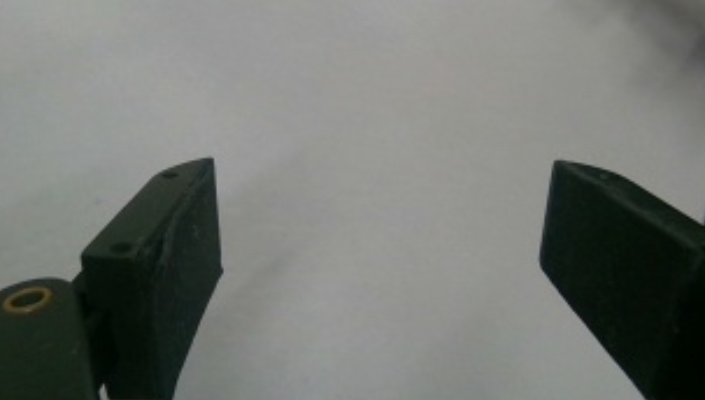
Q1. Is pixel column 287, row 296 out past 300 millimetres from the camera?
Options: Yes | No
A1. No

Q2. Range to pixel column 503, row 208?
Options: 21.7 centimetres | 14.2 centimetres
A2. 21.7 centimetres

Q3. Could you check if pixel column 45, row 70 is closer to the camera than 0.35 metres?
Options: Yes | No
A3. Yes

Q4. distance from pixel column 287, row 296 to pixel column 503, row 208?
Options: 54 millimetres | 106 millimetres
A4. 106 millimetres

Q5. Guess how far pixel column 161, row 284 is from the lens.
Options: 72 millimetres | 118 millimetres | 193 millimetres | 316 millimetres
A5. 72 millimetres

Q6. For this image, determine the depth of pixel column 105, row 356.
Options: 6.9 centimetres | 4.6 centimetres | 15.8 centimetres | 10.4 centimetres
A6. 6.9 centimetres

